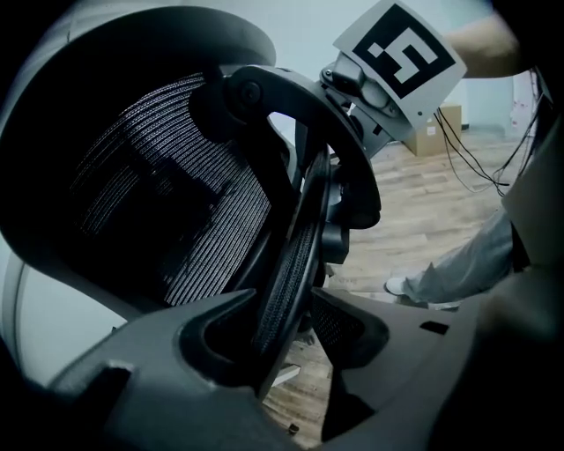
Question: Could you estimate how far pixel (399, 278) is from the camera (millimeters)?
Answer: ~661 mm.

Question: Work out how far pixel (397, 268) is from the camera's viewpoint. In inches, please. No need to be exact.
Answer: ~28 in.

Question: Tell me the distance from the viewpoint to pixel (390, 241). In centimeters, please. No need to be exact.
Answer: ~83 cm.

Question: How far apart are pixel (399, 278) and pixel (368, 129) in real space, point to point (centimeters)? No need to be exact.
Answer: ~98 cm.

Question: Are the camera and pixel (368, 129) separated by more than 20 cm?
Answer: Nope.

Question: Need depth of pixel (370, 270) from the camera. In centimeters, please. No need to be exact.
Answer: ~80 cm.

